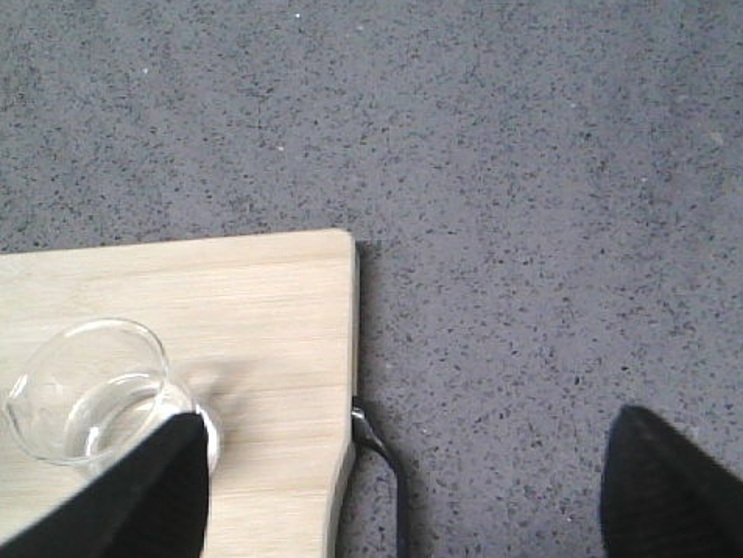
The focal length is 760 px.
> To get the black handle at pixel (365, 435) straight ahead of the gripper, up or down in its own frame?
down
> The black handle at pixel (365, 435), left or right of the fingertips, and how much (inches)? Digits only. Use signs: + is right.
-0.7
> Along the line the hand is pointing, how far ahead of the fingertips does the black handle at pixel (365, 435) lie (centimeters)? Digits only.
14.9
